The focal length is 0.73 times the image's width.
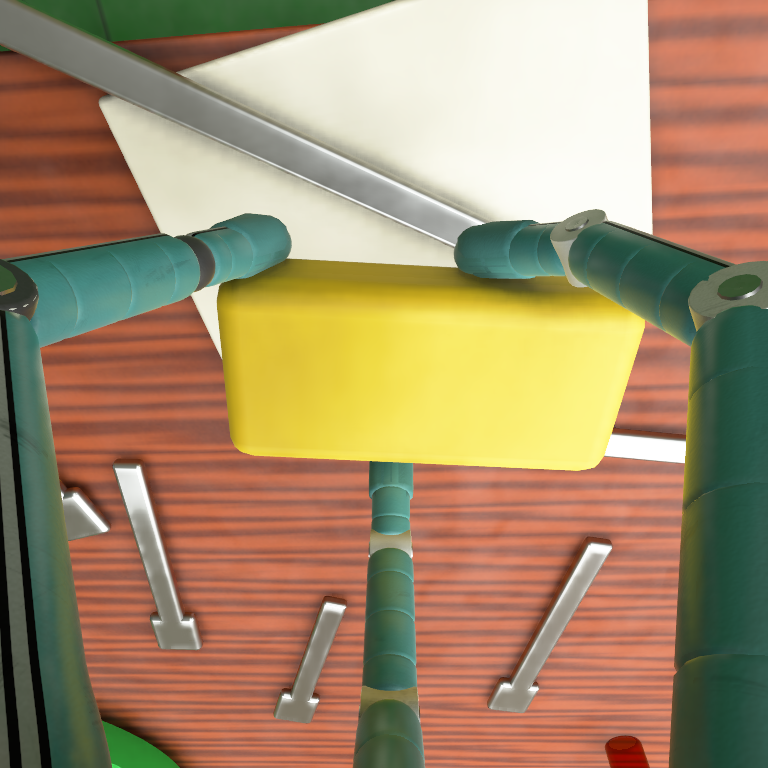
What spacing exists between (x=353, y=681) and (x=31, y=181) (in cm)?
41.7

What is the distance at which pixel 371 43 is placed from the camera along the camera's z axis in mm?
221

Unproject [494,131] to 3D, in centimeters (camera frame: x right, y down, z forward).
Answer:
(4.6, -10.5, 23.7)

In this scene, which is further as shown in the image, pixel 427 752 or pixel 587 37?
pixel 427 752

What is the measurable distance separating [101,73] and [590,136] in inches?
7.79

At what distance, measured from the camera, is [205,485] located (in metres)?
0.353

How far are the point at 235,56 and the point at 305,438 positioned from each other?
159 mm

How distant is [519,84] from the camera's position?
227 mm

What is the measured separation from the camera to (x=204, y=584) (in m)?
0.403

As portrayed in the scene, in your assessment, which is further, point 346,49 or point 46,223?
point 46,223

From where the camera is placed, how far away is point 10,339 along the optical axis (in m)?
0.075

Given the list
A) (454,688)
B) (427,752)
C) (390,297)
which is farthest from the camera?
(427,752)

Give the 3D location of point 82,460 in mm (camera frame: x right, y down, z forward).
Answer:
(-183, 46, 344)

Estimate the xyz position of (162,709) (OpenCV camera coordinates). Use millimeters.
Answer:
(-192, 283, 492)

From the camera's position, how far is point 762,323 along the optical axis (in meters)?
0.077

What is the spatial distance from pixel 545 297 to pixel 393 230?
0.123m

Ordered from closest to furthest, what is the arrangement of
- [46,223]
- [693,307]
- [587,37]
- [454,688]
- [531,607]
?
[693,307], [587,37], [46,223], [531,607], [454,688]

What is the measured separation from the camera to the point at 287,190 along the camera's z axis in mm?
251

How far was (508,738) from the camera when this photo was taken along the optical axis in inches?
19.99

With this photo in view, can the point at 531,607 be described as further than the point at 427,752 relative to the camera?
No

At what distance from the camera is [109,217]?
0.265m

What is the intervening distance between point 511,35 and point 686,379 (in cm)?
19.5

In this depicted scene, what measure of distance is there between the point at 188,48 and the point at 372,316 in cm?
15.9
